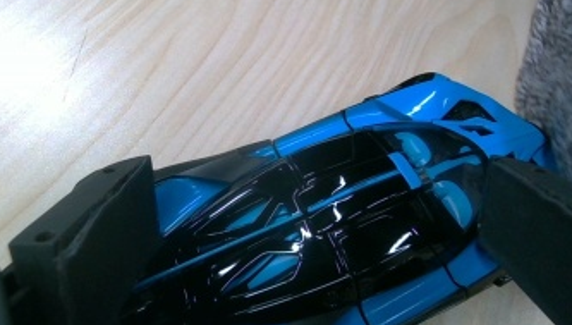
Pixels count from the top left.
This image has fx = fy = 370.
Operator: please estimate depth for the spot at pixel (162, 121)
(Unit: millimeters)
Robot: 149 millimeters
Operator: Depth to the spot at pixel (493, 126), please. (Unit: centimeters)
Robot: 11.9 centimeters
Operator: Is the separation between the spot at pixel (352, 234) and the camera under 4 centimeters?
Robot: No
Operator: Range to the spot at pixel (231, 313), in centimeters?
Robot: 8.8 centimeters
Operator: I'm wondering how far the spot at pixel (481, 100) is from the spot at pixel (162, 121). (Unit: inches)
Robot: 4.7 inches
